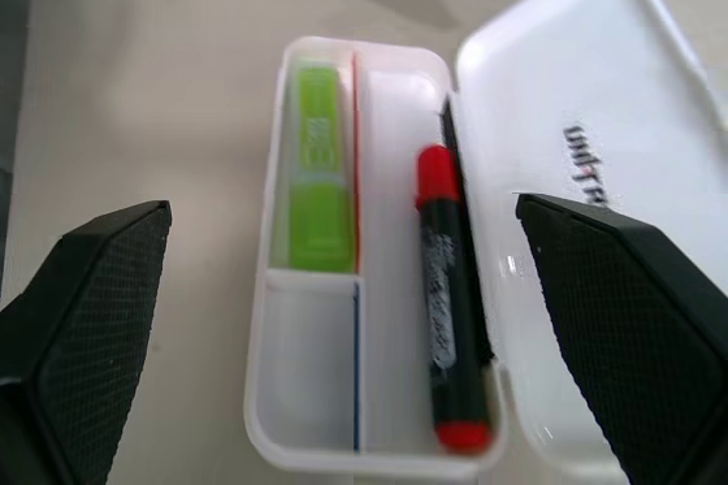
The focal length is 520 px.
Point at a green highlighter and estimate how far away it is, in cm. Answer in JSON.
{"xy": [321, 245], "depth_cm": 20.7}
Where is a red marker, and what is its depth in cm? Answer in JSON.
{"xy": [458, 393], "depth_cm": 17.1}
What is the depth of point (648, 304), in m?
0.065
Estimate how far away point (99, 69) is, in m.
0.274
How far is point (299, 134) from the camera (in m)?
0.240
